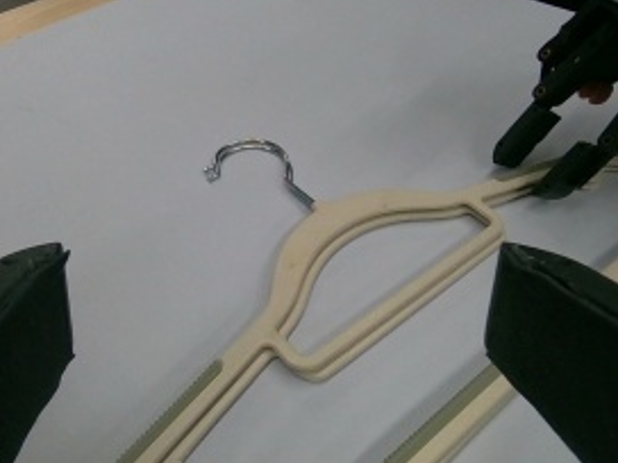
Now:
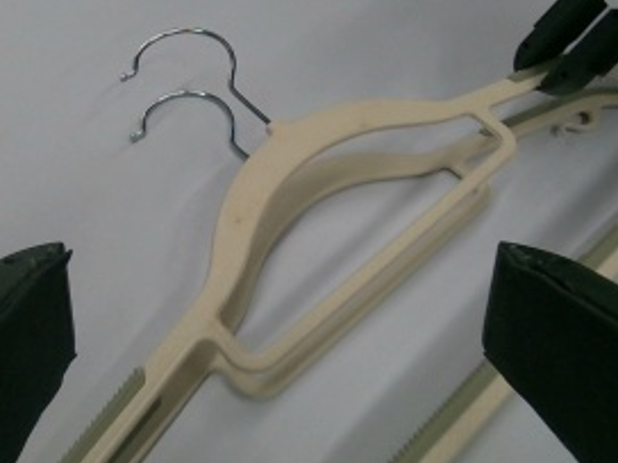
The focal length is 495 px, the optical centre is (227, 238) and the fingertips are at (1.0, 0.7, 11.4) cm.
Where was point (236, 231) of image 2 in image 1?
[290, 272]
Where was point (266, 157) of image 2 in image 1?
[312, 225]
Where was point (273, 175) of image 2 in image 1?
[318, 236]
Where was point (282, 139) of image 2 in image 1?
[323, 214]
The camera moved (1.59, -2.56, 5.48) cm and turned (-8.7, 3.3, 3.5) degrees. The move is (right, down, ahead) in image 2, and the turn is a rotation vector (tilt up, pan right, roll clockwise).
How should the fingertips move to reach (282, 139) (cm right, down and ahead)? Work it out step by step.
Same point in image 1: (323, 214)
Lens distortion: small
Corrected for the turn = (323, 214) rotated by (8.7, -3.3, -3.5) degrees = (291, 133)
Parallax in x = 291 − 282 = 9 px, too small to triangulate
Depth ≈ 21.5 cm
Right of the camera = (x − centre x) × depth / focal length = (282 − 227) × 21.5 / 495 = 2.4 cm
Down from the camera = (y − centre y) × depth / focal length = (139 − 238) × 21.5 / 495 = -4.3 cm
Offset = (right, down, depth) − fingertips = (2.4, -4.3, 21.5) − (1.0, 0.7, 11.4) = (1.4, -5.0, 10.1) cm
Between the fingers? no
